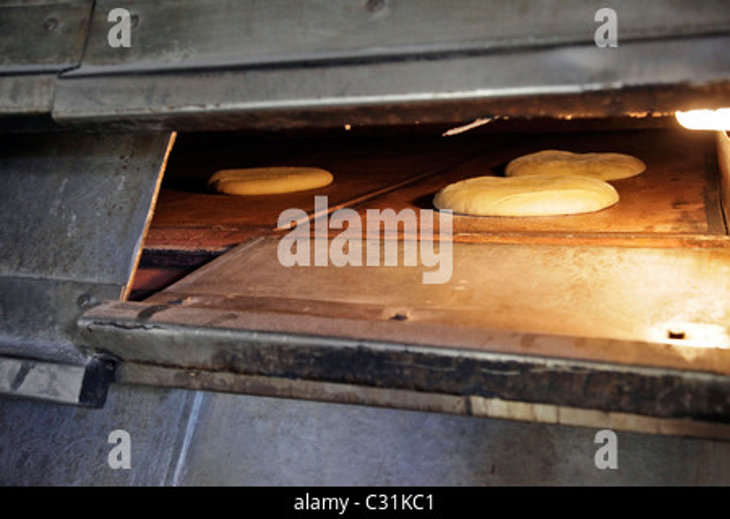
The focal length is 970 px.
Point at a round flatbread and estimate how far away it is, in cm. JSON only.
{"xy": [526, 195], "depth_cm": 142.9}
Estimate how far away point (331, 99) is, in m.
0.968
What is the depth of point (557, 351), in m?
0.909
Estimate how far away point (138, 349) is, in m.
1.010
